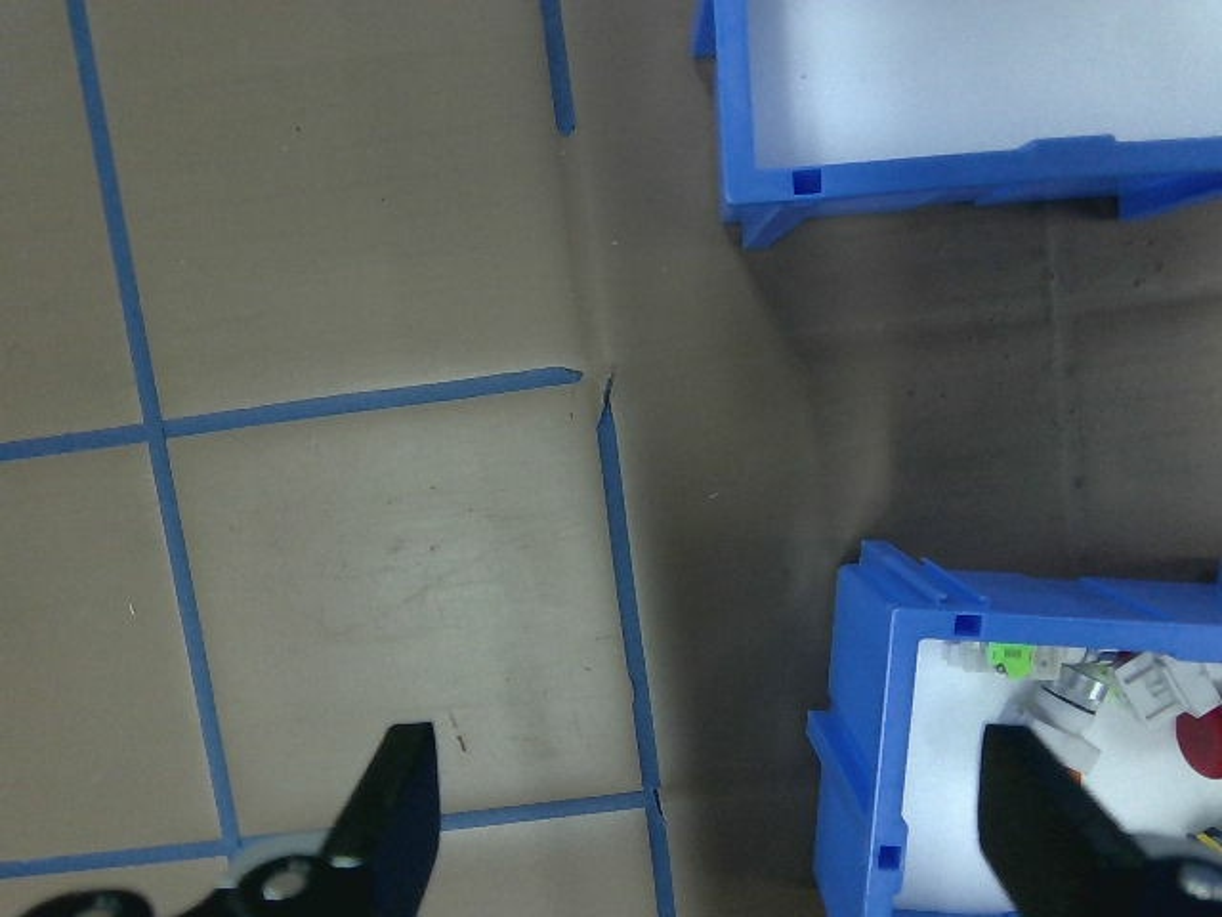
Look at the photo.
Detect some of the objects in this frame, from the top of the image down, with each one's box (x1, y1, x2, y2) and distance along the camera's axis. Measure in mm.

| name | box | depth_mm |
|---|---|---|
| blue plastic bin | [693, 0, 1222, 248] | 330 |
| blue plastic bin | [808, 543, 1222, 917] | 354 |
| white plastic connector | [941, 642, 993, 672] | 440 |
| green plastic connector | [987, 644, 1037, 680] | 418 |
| white plastic connector | [1031, 646, 1086, 682] | 418 |
| white plastic connector | [1115, 653, 1222, 726] | 425 |

